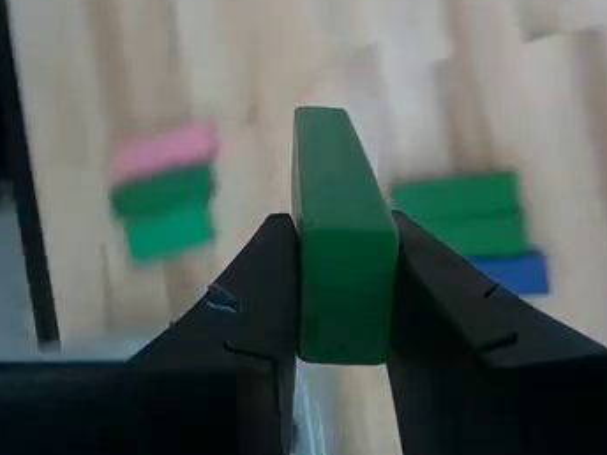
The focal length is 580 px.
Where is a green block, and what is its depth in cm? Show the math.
Position in the image: (346, 223)
Edges: (300, 236), (397, 236)
Span in the image = 397 - 300 = 97 px
Physical span: about 1.5 cm
Distance = focal length * physical span / span in the image = 580 * 1.5 / 97 = 9.0 cm
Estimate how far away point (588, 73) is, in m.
0.332
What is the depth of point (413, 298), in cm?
7.9
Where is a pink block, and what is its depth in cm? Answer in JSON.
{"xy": [180, 149], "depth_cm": 39.9}
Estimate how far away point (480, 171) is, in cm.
34.9
